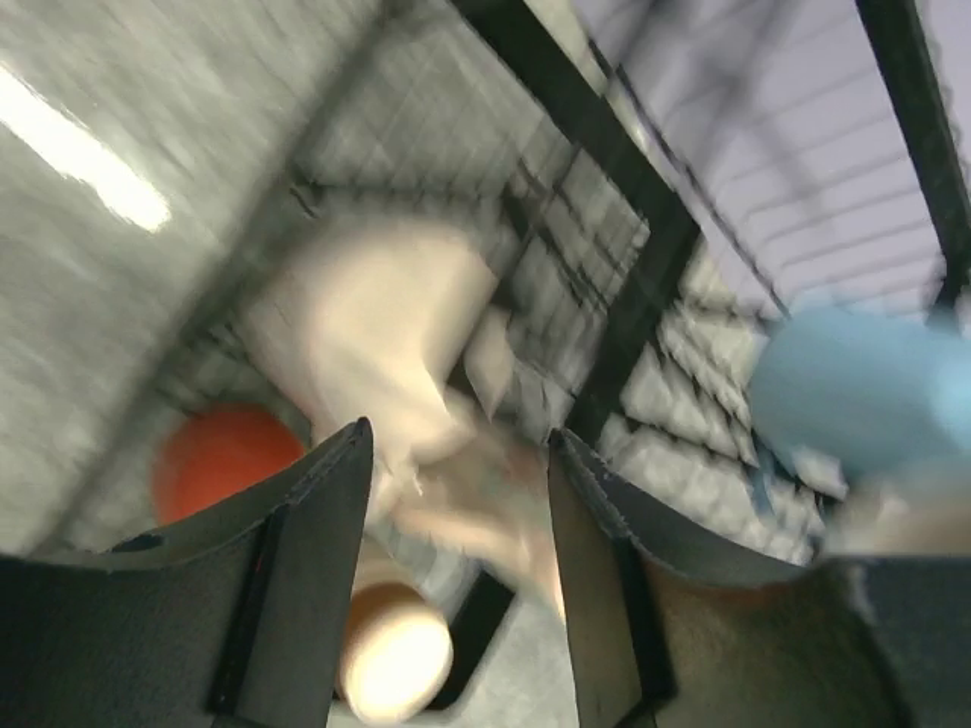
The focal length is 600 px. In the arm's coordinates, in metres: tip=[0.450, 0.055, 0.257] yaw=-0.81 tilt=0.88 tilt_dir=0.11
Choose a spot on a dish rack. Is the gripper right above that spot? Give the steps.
Dish rack: at (452, 114)
Where the gripper would land: (304, 360)
Gap right in the picture ≈ 0.146 m
Gap up in the picture ≈ 0.126 m
Picture right, in the arm's axes = (cos(yaw), sin(yaw)) = (cos(-0.81), sin(-0.81)) = (0.689, -0.724)
Picture up, in the arm's axes = (-sin(yaw), cos(yaw)) = (0.724, 0.689)
Move = gap right × picture right + gap up × picture up = 0.146 × (0.689, -0.724) + 0.126 × (0.724, 0.689) = (0.192, -0.019) m
Goal = tip + move = (0.450, 0.055) + (0.192, -0.019) = (0.642, 0.036) m
Length of the move = √(0.192² + (-0.019)²) = 0.193 m
Lined up (within 0.02 m)? 0.193 ≥ 0.02, so no
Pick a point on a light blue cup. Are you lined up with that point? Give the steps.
Light blue cup: at (868, 390)
Where the gripper would land: (304, 360)
Gap right in the picture ≈ 0.191 m
Gap up in the picture ≈ -0.012 m
Picture right, in the arm's axes = (cos(yaw), sin(yaw)) = (cos(-0.81), sin(-0.81)) = (0.689, -0.724)
Picture up, in the arm's axes = (-sin(yaw), cos(yaw)) = (0.724, 0.689)
Move = gap right × picture right + gap up × picture up = 0.191 × (0.689, -0.724) + (-0.012) × (0.724, 0.689) = (0.123, -0.147) m
Goal = tip + move = (0.450, 0.055) + (0.123, -0.147) = (0.573, -0.092) m
Length of the move = √(0.123² + (-0.147)²) = 0.192 m
Lined up (within 0.02 m)? 0.192 ≥ 0.02, so no
